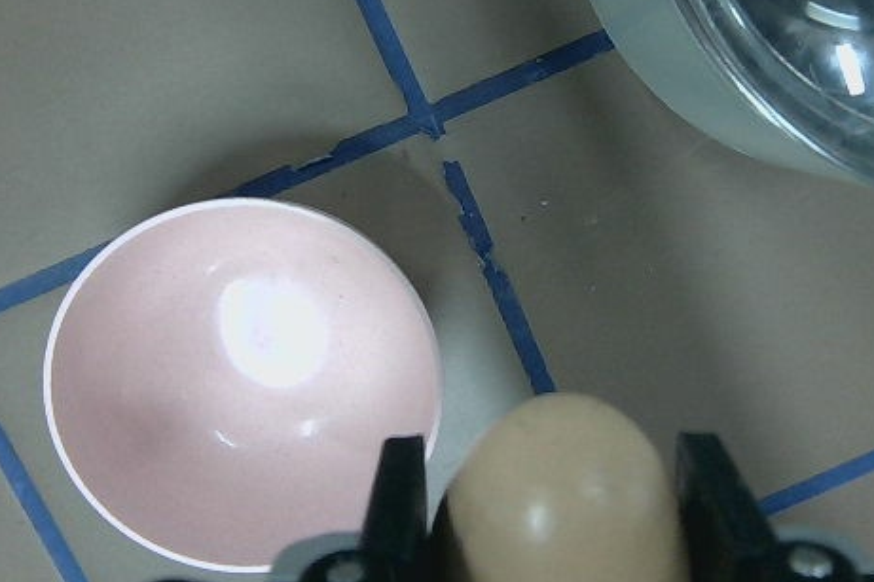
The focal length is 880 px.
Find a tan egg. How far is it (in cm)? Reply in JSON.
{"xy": [558, 518], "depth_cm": 13.5}
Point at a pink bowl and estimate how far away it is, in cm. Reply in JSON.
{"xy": [241, 351], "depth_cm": 39.0}
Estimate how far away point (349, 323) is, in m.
0.387
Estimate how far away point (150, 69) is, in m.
0.378
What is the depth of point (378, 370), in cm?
37.9
